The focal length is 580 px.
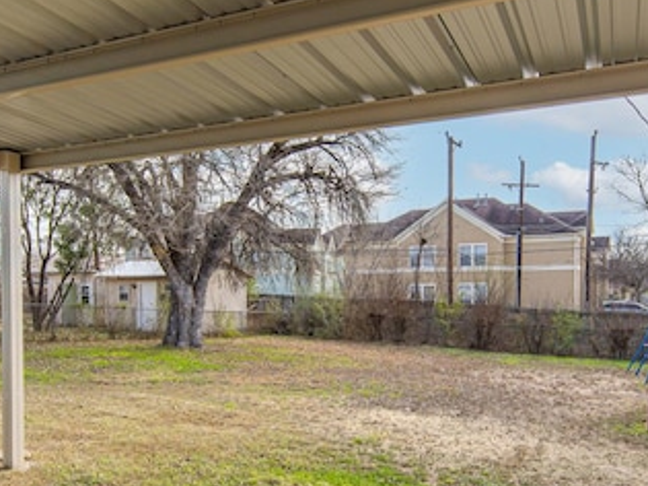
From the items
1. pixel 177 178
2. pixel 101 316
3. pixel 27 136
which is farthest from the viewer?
pixel 101 316

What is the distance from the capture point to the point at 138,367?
32.3 feet

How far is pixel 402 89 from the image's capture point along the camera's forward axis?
10.2 ft

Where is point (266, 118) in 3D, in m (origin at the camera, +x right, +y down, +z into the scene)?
(-0.34, -0.74, 3.61)

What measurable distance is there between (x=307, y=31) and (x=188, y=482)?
302 centimetres

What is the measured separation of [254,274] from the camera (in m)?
13.6

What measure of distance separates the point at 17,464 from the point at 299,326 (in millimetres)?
13215

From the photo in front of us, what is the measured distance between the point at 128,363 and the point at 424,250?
16467 millimetres

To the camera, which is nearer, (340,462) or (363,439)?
(340,462)

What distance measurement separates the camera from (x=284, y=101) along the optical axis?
336cm

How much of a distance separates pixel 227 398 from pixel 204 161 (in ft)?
17.2

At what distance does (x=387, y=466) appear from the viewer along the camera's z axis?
4360 millimetres

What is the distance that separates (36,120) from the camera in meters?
3.71

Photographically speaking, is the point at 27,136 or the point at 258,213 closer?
the point at 27,136

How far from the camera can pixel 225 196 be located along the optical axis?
460 inches

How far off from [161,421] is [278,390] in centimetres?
242

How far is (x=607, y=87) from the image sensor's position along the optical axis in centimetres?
274

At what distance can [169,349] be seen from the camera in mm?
12516

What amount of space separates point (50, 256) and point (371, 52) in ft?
46.8

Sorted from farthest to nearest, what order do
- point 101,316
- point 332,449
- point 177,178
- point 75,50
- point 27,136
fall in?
1. point 101,316
2. point 177,178
3. point 332,449
4. point 27,136
5. point 75,50

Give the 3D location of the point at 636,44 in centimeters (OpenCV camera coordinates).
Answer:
(135, -85, 248)

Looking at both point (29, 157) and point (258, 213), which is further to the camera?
point (258, 213)

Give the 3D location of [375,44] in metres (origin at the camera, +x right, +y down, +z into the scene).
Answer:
(0.23, -0.87, 2.62)
